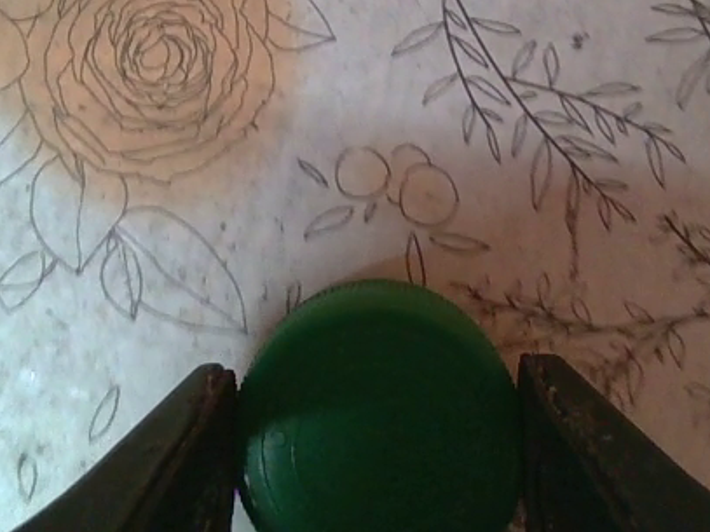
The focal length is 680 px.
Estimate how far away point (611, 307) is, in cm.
10.0
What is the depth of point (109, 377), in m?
0.103
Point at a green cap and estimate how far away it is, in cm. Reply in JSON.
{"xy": [381, 400], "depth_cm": 8.6}
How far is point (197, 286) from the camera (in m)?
0.103
